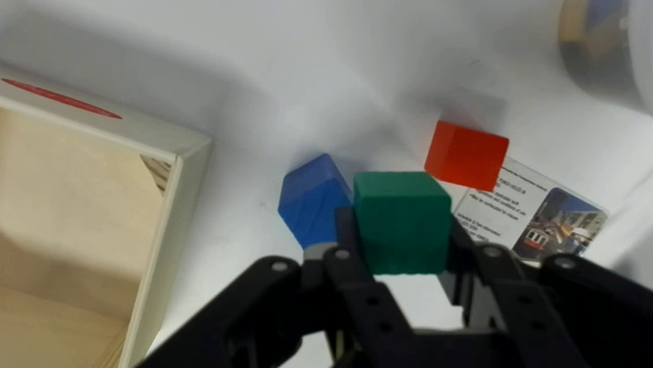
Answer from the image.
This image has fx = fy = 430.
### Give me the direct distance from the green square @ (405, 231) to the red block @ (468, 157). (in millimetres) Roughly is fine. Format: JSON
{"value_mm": 90}

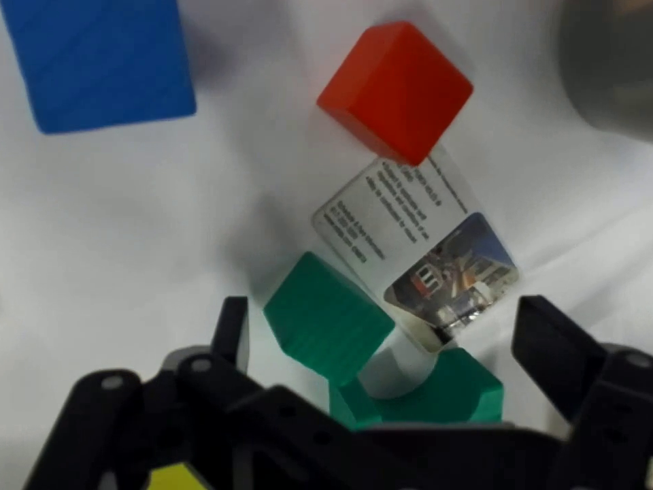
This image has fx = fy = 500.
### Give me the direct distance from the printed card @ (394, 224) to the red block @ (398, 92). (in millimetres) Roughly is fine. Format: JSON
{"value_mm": 58}

